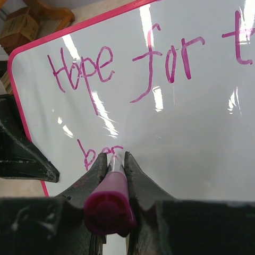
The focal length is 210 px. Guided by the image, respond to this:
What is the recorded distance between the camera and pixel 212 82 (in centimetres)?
17.1

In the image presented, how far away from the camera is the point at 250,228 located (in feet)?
0.116

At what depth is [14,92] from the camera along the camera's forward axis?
25.5 cm

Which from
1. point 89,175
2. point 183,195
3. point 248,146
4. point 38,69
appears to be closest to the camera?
point 89,175

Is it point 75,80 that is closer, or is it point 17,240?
point 17,240

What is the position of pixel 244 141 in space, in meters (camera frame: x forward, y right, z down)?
(0.172, 0.096, 0.012)

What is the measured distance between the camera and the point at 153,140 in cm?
20.2

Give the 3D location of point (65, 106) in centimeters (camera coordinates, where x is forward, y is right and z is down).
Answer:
(23.1, -6.9, -2.3)

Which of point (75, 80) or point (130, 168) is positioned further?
point (75, 80)

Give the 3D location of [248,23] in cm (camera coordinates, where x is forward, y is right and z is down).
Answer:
(15.3, 8.9, -7.6)

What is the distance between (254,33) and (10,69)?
253mm

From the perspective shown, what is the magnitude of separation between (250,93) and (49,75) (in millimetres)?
198

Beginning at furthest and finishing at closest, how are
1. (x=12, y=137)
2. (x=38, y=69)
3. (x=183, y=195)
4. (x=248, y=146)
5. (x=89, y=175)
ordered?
1. (x=12, y=137)
2. (x=38, y=69)
3. (x=183, y=195)
4. (x=248, y=146)
5. (x=89, y=175)

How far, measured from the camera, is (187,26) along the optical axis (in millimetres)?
168

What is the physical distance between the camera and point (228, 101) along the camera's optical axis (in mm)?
170

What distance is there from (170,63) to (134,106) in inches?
2.04

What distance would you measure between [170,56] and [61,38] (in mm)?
114

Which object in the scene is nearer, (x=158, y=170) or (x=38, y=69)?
(x=158, y=170)

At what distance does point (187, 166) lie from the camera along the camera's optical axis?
0.640ft

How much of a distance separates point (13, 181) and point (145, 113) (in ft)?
1.219

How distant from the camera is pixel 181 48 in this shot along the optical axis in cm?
17.4

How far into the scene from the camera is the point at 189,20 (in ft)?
0.547

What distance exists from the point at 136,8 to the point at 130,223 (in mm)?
175
